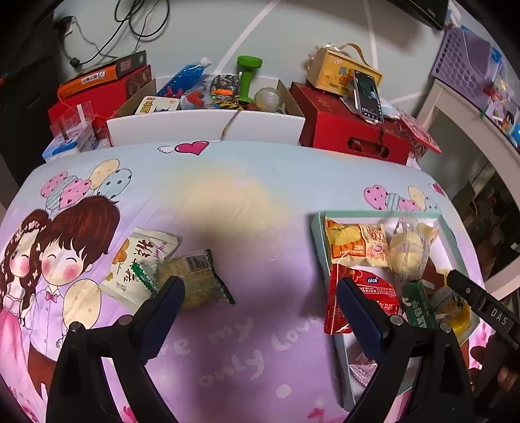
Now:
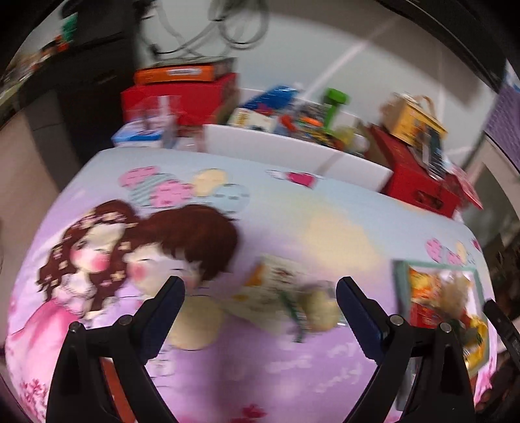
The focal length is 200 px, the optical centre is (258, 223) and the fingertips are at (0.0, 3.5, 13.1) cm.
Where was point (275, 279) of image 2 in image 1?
[137, 253]
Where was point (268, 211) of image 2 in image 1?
[149, 187]
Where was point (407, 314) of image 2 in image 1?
[328, 279]
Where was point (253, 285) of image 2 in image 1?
[119, 262]
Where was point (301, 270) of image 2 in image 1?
[169, 240]
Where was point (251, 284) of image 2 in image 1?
[118, 261]
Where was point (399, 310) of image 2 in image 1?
[318, 276]
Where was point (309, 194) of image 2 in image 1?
[198, 160]
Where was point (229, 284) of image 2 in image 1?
[105, 264]
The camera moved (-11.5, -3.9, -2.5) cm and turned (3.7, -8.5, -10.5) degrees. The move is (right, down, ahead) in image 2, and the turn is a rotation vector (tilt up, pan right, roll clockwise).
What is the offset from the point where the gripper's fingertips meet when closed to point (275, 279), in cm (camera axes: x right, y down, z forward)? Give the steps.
Same point in image 1: (137, 253)
Lens distortion: too large to triangulate
Depth by eye ≈ 20.9 cm
Right of the camera = (x - centre x) × depth / focal length = (275 - 258) × 20.9 / 200 = 1.8 cm
Down from the camera = (y - centre y) × depth / focal length = (279 - 223) × 20.9 / 200 = 5.9 cm
From the fingertips = (right, down, depth) - fingertips = (1.8, 5.9, 20.9) - (0.0, 3.5, 13.1) = (1.8, 2.4, 7.8) cm
Is that point where the fingertips would close? no
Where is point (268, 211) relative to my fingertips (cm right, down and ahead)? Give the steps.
Same point in image 1: (149, 187)
Lens distortion: too large to triangulate
Depth by eye ≈ 28.5 cm
Right of the camera = (x - centre x) × depth / focal length = (268 - 258) × 28.5 / 200 = 1.4 cm
Down from the camera = (y - centre y) × depth / focal length = (211 - 223) × 28.5 / 200 = -1.7 cm
From the fingertips = (right, down, depth) - fingertips = (1.4, -1.7, 28.5) - (0.0, 3.5, 13.1) = (1.4, -5.2, 15.4) cm
Is that point where the fingertips would close? no
